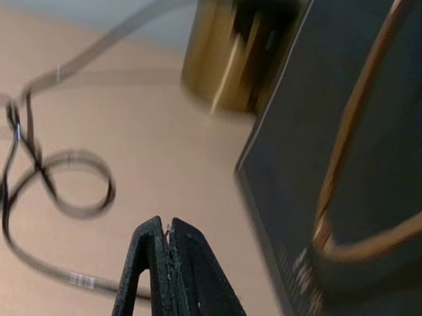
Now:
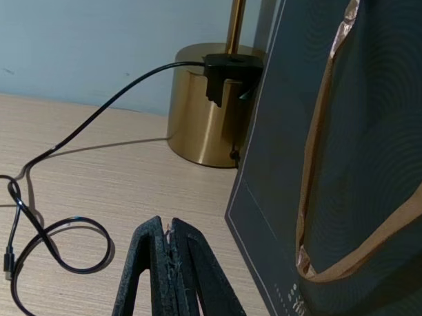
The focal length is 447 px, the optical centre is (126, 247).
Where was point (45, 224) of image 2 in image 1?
[43, 155]
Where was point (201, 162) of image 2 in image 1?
[215, 102]
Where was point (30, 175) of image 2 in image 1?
[31, 99]
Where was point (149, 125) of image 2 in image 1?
[164, 55]
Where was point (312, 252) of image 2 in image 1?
[335, 221]
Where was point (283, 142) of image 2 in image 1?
[316, 94]
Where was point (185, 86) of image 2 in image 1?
[210, 18]
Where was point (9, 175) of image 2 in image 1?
[7, 93]
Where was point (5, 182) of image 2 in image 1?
[2, 102]
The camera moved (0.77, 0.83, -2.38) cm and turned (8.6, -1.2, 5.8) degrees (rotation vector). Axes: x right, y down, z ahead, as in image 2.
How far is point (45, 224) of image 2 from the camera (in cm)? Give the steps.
In image 1: (43, 155)
Lens distortion: small
Corrected for the turn = (43, 155) rotated by (-8.6, 1.2, -5.8) degrees = (49, 232)
Shift in y = 232 - 224 = 8 px, too small to triangulate
Depth by eye ≈ 42.9 cm
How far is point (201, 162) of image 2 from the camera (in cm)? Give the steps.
In image 1: (215, 102)
Lens distortion: small
Corrected for the turn = (215, 102) rotated by (-8.6, 1.2, -5.8) degrees = (210, 164)
Shift in x = 210 - 201 = 9 px, too small to triangulate
Depth by eye ≈ 51.1 cm
